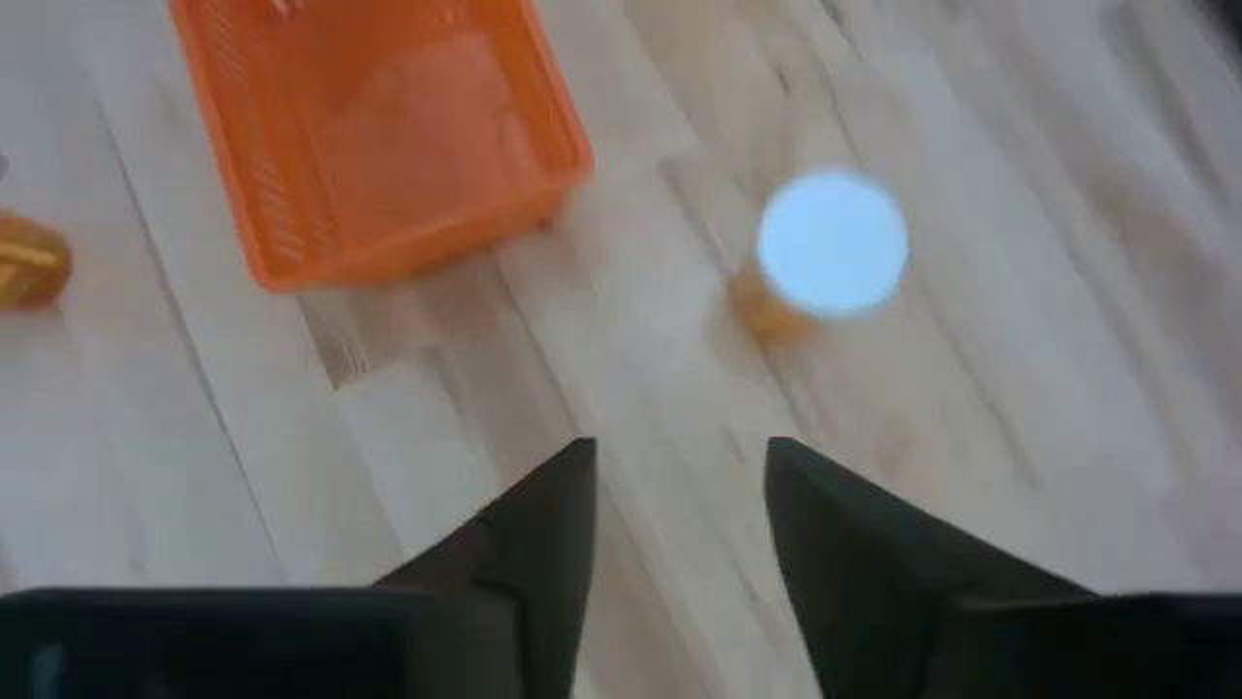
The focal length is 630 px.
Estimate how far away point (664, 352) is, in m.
0.248
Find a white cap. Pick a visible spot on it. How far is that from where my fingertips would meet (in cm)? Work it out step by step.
Where the fingertips would meet: at (684, 461), depth: about 10.9 cm
White cap: at (831, 245), depth: about 18.5 cm
Ahead = object depth - fingertip depth = 18.5 - 10.9 = 7.6 cm
Right of the fingertips: about 5.1 cm
Down from the fingertips: about -5.0 cm
Distance = sqrt(ahead^2 + right^2 + down^2) = sqrt(7.6^2 + 5.1^2 + (-5.0)^2) = 10.4 cm
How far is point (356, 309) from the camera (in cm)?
25.1
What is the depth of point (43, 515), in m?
0.239
